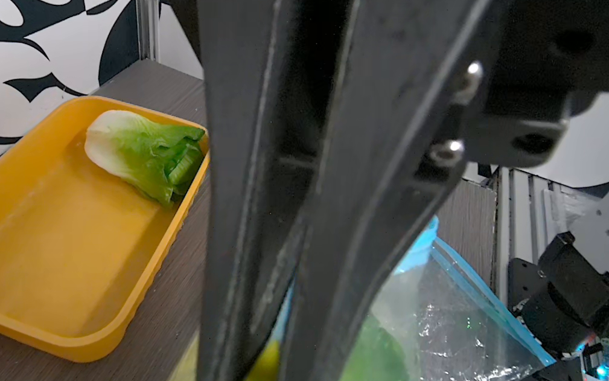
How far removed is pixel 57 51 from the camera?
611 millimetres

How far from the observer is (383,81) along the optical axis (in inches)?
2.65

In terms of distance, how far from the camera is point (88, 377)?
36.8cm

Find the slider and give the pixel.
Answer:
[259,375]

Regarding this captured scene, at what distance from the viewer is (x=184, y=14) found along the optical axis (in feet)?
0.318

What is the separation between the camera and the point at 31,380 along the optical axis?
347mm

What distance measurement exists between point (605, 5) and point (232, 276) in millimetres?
88

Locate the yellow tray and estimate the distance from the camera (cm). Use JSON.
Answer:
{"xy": [20, 287], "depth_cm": 40.0}

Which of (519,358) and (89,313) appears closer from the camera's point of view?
(89,313)

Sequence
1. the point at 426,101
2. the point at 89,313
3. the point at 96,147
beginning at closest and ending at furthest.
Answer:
the point at 426,101
the point at 89,313
the point at 96,147

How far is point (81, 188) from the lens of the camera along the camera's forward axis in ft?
1.701

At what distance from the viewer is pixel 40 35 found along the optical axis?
0.568 meters

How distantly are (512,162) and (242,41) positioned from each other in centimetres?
8.1

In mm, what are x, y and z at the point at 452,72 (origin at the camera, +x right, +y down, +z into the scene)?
(21, -16, 68)

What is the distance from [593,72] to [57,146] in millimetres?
597

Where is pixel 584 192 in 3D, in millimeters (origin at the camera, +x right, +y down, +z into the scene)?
(434, 4, 779)

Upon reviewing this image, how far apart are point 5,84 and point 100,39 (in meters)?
0.221

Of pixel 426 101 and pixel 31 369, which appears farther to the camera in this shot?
pixel 31 369

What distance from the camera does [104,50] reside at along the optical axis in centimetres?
72.2
